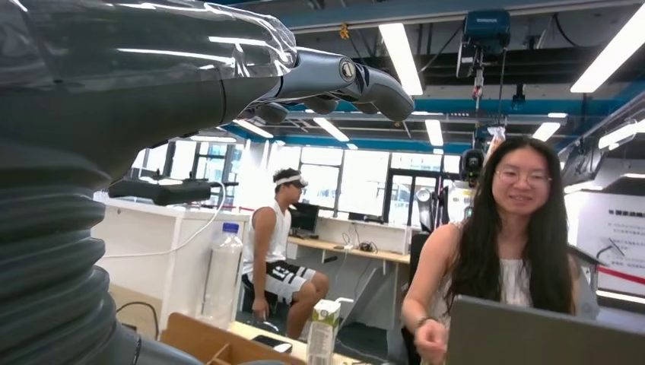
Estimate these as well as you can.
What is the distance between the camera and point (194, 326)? Approximately 34.9 centimeters.
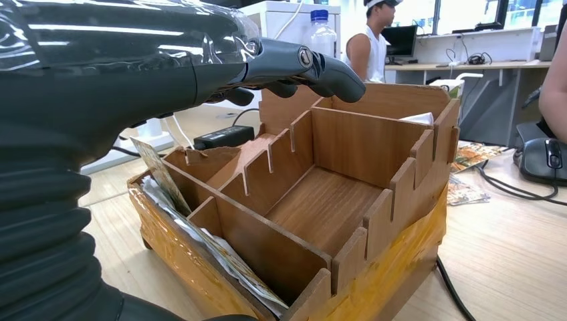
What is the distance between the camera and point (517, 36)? Approximately 169.0 centimeters.
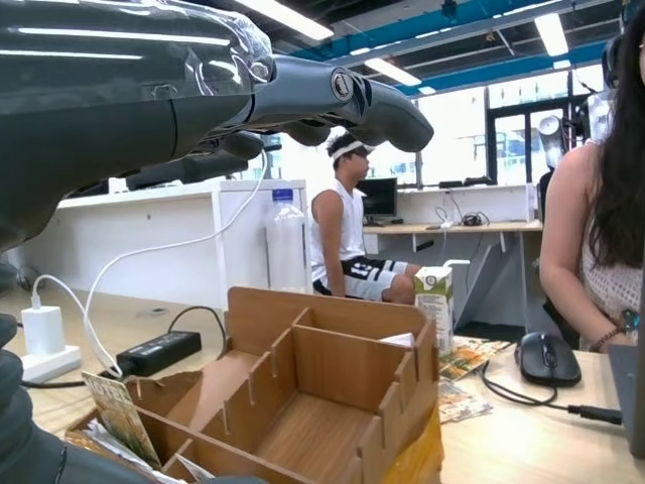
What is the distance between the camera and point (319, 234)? Approximately 187.3 centimeters.
